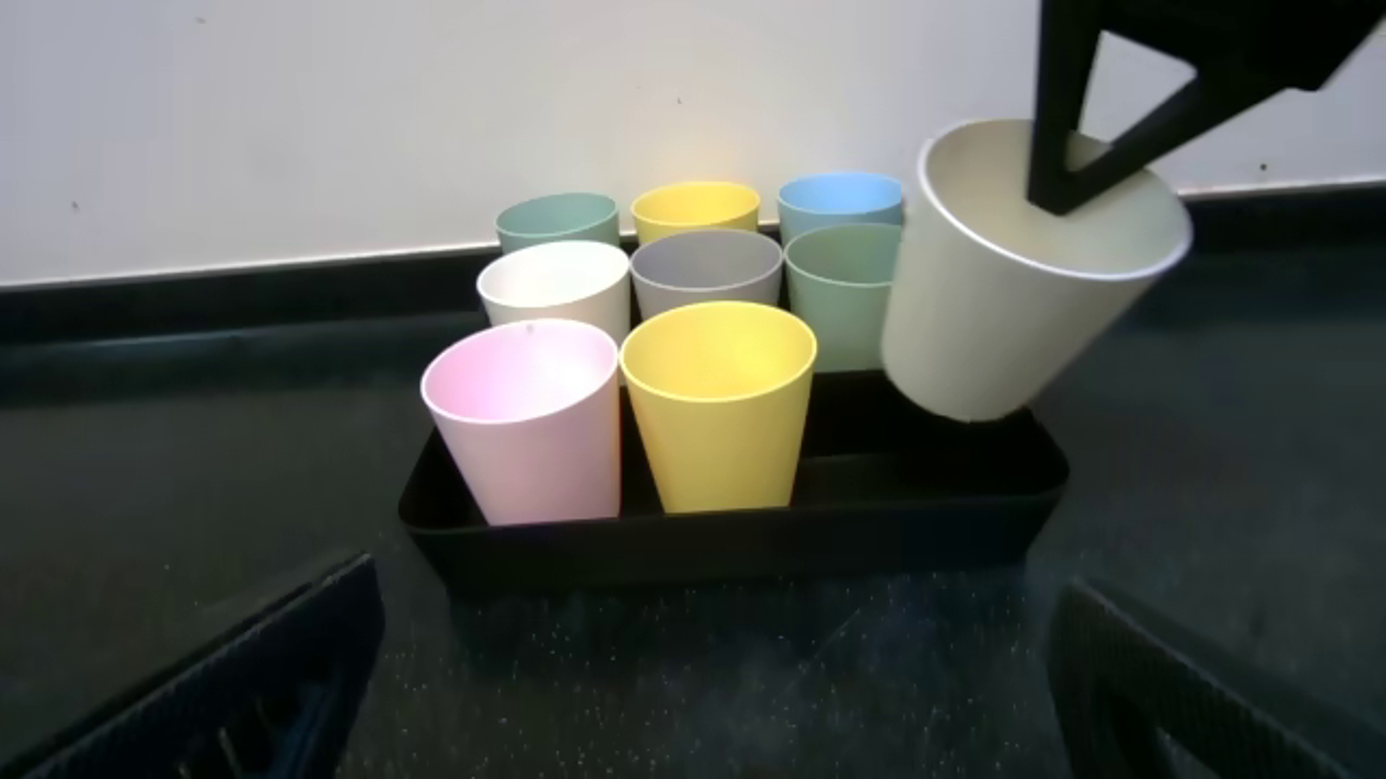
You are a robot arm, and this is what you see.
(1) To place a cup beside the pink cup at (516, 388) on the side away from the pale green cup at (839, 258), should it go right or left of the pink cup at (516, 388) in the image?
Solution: left
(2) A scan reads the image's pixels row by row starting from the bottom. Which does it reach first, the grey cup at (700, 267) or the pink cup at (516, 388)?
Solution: the pink cup
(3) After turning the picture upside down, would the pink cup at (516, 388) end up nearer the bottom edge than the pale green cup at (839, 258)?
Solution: no
